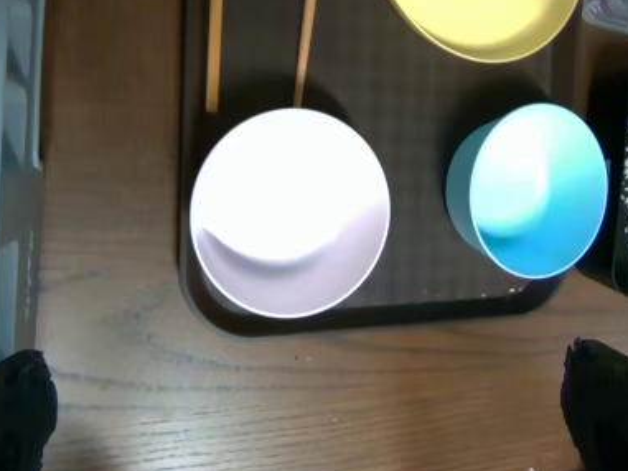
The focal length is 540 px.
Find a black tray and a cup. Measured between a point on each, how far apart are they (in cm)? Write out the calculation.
Black tray: pixel (406, 93), depth ≈ 37.8 cm
Cup: pixel (528, 167), depth ≈ 40.4 cm
Gap in the image plane ≈ 11.0 cm
Depth gap = 40.4 - 37.8 = 2.6 cm
Distance = sqrt(gap in the image plane^2 + depth gap^2) = sqrt(11.0^2 + 2.6^2) = 11.3 cm
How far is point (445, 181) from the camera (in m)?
0.39
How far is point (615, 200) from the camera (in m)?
0.41
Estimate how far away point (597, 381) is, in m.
0.09
